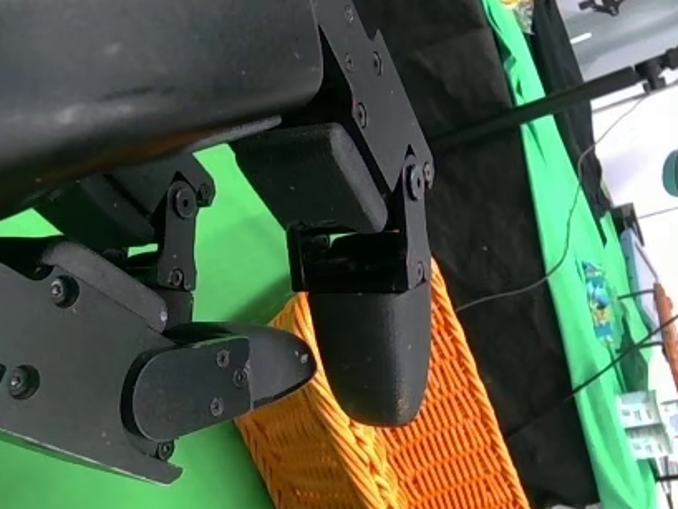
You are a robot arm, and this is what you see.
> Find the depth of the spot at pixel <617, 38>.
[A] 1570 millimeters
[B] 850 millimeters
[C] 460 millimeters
[A]
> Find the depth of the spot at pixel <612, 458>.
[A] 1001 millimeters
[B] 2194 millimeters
[A]
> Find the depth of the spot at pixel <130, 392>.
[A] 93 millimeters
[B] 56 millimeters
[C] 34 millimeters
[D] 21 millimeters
[A]
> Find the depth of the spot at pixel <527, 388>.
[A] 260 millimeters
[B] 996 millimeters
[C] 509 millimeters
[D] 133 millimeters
[B]
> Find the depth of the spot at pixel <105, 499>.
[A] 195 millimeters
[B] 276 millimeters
[B]
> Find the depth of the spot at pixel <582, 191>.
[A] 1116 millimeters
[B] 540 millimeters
[A]
